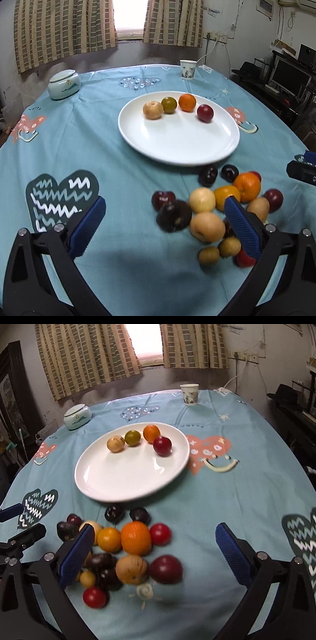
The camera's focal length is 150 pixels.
What's the distance to the tan fruit at pixel x=153, y=111 from the camera position? Reply in plain English. Answer: The tan fruit at pixel x=153, y=111 sits about 311 millimetres away.
Which is closest to the camera between the lidded jar at pixel x=65, y=84 and the red fruit at pixel x=205, y=113? Reply in plain English. Answer: That would be the red fruit.
please estimate depth for the green fruit at pixel x=168, y=105
Reply in plain English. Answer: Approximately 329 millimetres.
From this vantage point, how far off is the paper cup at pixel x=188, y=69? Reply in plain English. Answer: Depth: 522 millimetres.
